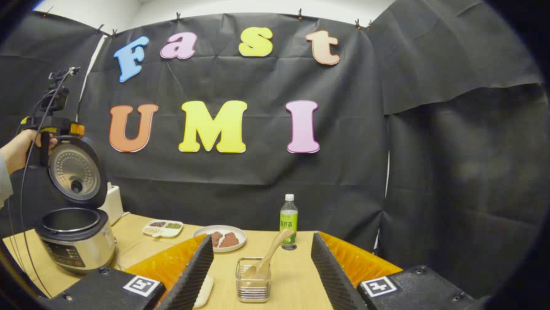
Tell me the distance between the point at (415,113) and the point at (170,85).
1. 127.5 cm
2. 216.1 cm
1. 127.5 cm
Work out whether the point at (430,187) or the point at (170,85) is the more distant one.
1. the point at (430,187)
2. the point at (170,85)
2. the point at (170,85)
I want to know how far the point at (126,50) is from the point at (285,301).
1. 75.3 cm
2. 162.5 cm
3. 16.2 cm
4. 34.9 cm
2. 162.5 cm
